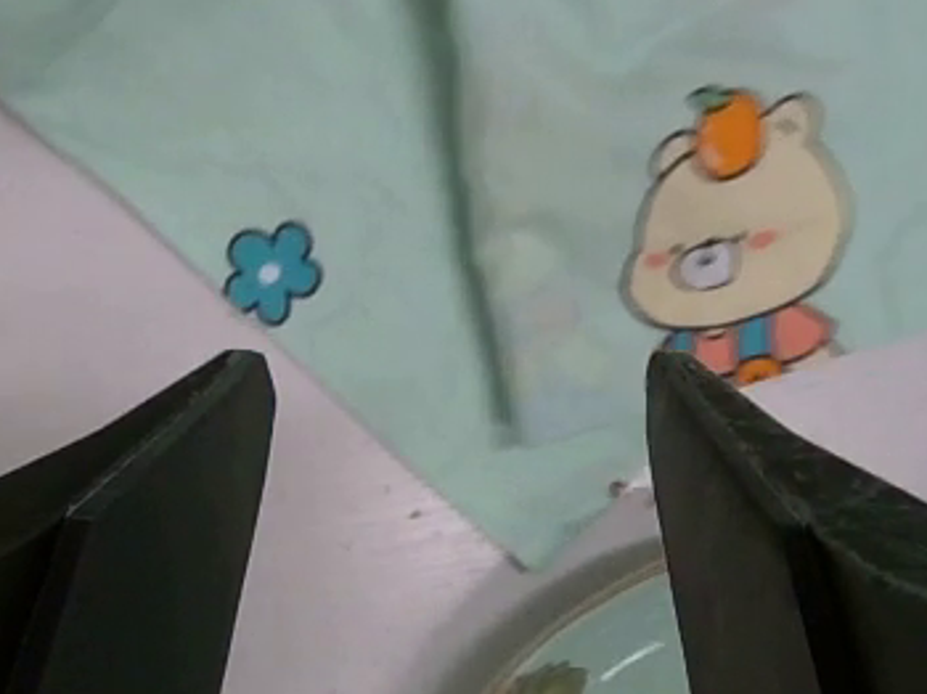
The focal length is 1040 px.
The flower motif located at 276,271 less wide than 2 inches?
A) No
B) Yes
B
